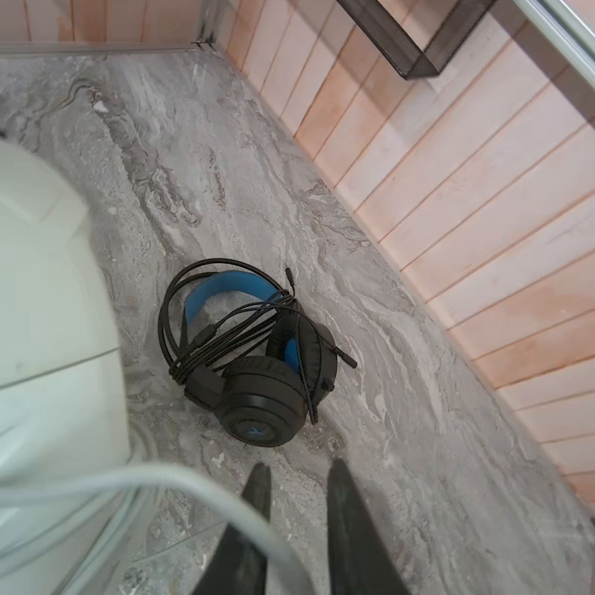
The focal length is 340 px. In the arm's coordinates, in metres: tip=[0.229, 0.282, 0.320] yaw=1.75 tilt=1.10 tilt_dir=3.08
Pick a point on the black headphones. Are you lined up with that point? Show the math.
Black headphones: pixel (272, 387)
Spot straight below the gripper: (158, 511)
Offset right in the picture ≈ 0.074 m
Offset up in the picture ≈ 0.093 m
Picture right, in the arm's axes = (cos(yaw), sin(yaw)) = (cos(1.75), sin(1.75)) = (-0.178, 0.984)
Picture up, in the arm's axes = (-sin(yaw), cos(yaw)) = (-0.984, -0.178)
Move = offset right × picture right + offset up × picture up = 0.074 × (-0.178, 0.984) + 0.093 × (-0.984, -0.178) = (-0.105, 0.056) m
Goal = tip + move = (0.229, 0.282) + (-0.105, 0.056) = (0.124, 0.338) m
Distance to move = √((-0.105)² + 0.056²) = 0.119 m
Lined up (within 0.02 m)? 0.119 ≥ 0.02, so no
